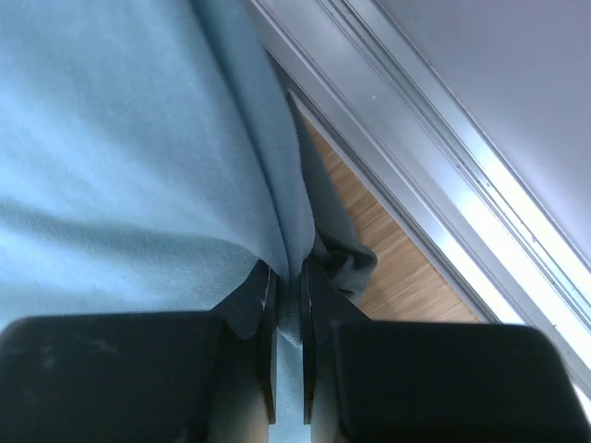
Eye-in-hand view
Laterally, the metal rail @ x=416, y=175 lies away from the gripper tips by fifty millimetres to the right.
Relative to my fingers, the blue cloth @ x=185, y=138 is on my left.
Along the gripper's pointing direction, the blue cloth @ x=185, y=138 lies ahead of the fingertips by thirty-two millimetres.
